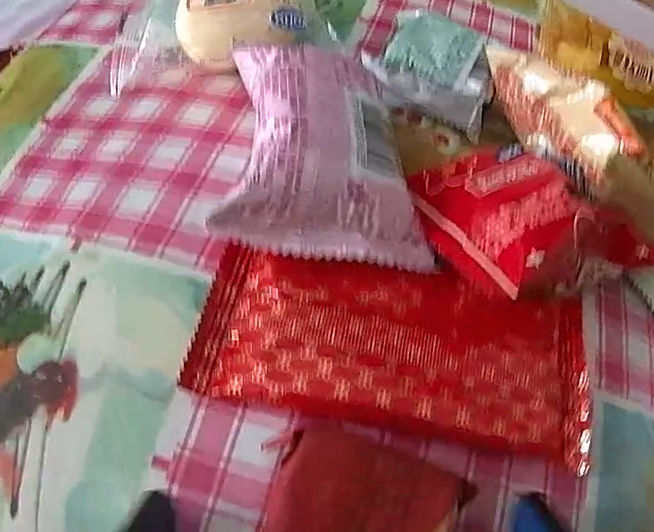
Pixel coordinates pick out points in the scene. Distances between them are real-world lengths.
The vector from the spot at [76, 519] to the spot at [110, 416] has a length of 32 mm.
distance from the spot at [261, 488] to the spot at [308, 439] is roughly 26 mm
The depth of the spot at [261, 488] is 119 mm.
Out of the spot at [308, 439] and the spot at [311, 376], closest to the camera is the spot at [308, 439].
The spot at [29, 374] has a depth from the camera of 131 mm.
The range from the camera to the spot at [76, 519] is 109 mm.
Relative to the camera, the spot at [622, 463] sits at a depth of 131 mm.
